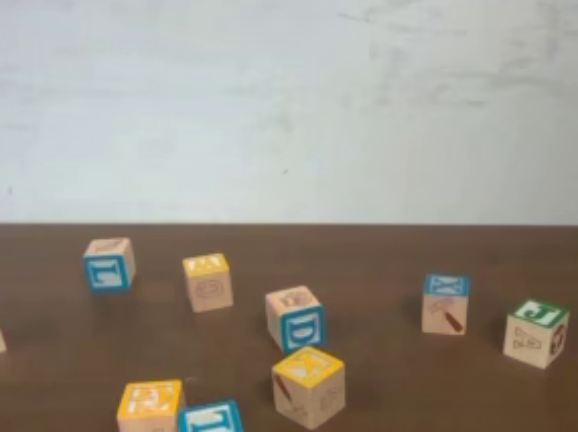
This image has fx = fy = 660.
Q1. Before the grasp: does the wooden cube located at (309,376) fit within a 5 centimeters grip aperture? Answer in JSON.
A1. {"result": true}

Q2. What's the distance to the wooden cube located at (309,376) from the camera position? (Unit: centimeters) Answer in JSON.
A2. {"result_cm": 36.5}

